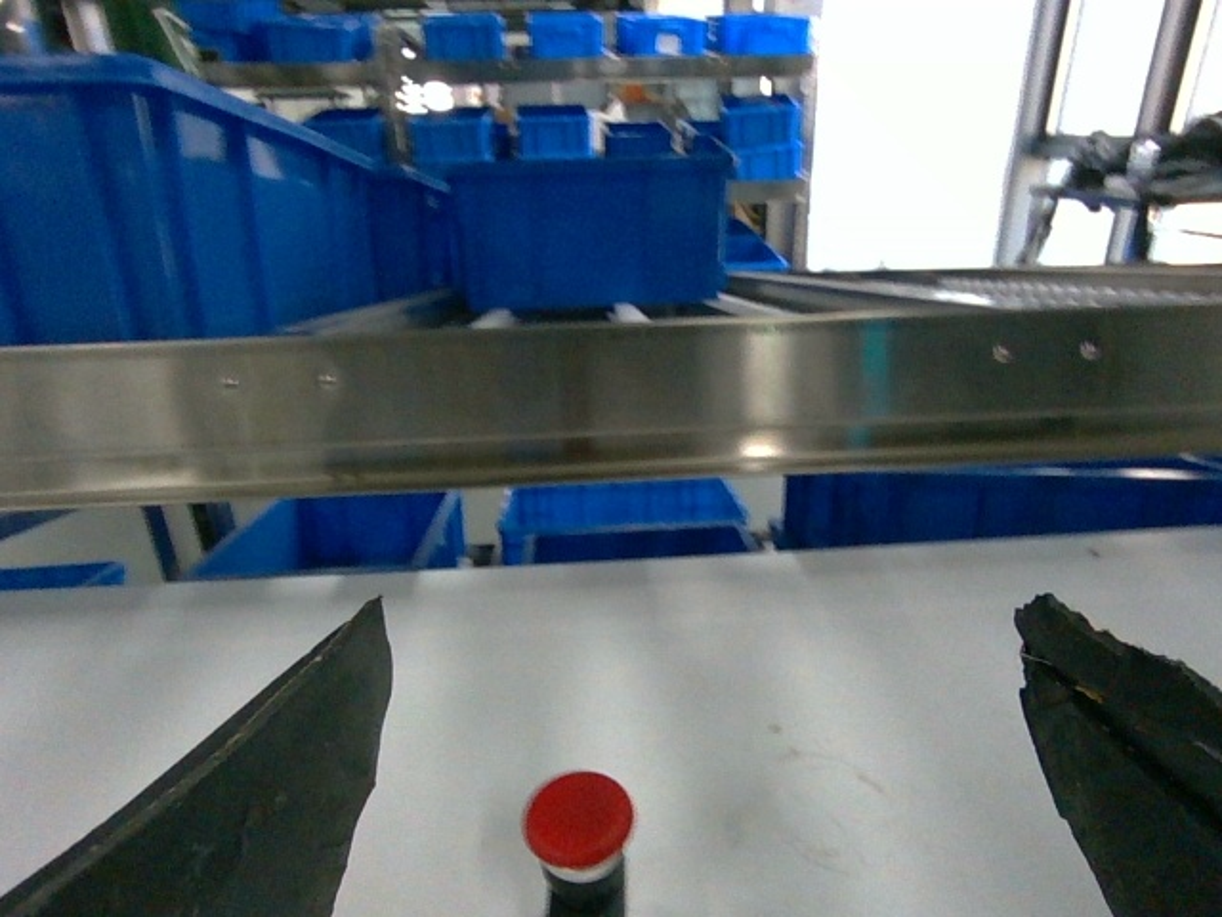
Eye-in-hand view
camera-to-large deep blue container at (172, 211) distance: 44.5 centimeters
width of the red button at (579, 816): 3.7 centimeters
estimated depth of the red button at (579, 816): 26.3 centimeters
